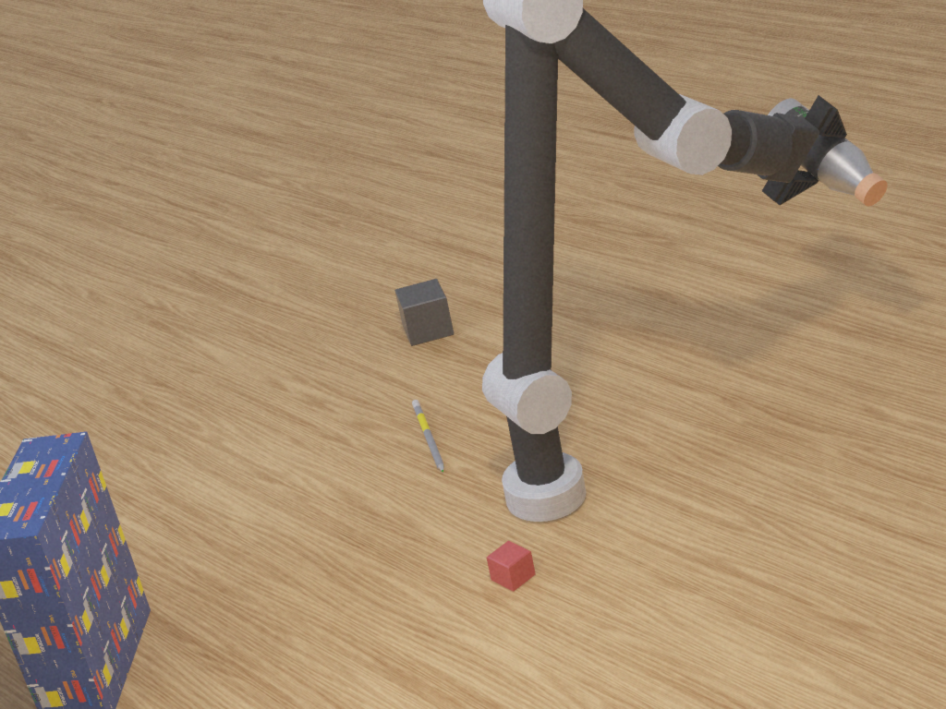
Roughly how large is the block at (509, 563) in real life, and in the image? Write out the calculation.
True span ≈ 4.0 cm
Edges: (497, 548), (524, 582)
Apparent span = √((524 − 497)² + (582 − 548)²) = 43 px
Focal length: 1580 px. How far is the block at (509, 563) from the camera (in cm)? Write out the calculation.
Distance = focal length × true span ÷ apparent span = 1580 × 4.0 ÷ 43 = 147.0 cm
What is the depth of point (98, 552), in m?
1.412
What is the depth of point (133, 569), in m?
1.492
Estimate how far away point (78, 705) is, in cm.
138.5
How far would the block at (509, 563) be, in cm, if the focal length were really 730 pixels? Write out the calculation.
Distance = focal length × true span ÷ apparent span = 730 × 4.0 ÷ 43 = 67.9 cm
